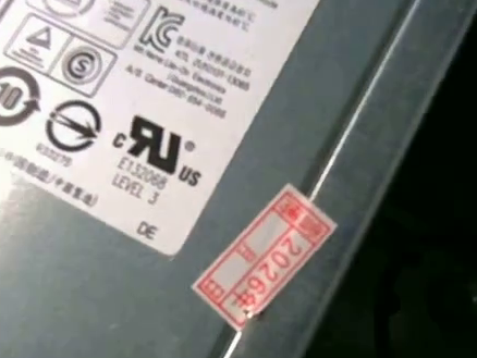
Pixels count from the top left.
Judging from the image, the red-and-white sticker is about 1.5 centimetres long.
